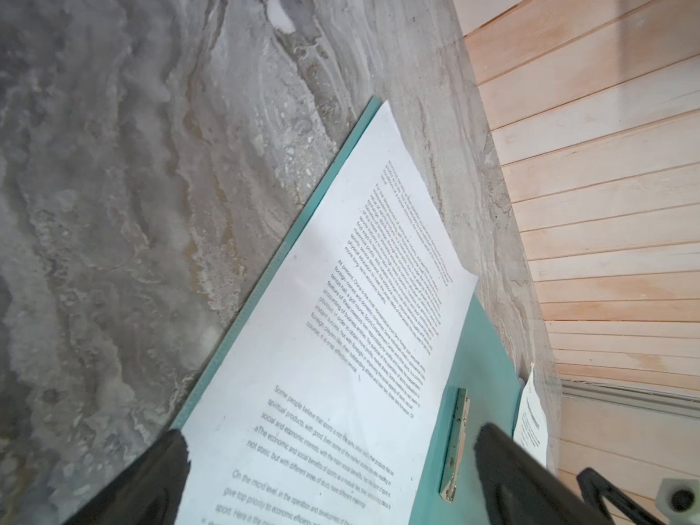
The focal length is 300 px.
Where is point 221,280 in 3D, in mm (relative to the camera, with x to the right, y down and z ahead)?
(-60, 8, 135)

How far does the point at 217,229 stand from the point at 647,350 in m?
0.952

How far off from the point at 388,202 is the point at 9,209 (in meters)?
0.211

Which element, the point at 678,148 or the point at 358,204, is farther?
the point at 678,148

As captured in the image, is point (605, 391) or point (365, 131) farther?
point (605, 391)

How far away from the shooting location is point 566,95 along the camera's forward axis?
444 mm

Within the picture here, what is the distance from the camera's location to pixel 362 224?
21.7cm

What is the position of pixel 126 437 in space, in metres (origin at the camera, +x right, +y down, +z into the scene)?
(-0.083, 0.060, 0.103)

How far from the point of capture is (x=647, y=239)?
21.47 inches

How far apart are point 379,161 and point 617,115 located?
415 millimetres

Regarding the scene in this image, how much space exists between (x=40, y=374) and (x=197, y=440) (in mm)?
60

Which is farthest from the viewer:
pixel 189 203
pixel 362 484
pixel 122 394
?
pixel 362 484

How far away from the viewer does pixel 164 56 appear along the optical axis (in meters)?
0.123

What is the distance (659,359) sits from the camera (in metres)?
0.723

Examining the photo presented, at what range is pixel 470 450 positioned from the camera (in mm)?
342

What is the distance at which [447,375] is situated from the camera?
0.992 feet

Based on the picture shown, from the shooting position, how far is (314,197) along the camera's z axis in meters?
0.183

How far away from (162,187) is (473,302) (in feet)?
1.132

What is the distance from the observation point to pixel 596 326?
2.367 ft

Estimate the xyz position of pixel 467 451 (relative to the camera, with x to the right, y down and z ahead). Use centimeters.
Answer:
(12.8, 19.6, 33.6)

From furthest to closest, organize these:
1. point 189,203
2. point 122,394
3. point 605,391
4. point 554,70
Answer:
1. point 605,391
2. point 554,70
3. point 189,203
4. point 122,394

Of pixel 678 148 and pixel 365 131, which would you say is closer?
pixel 365 131

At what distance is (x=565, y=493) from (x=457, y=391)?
0.280 m
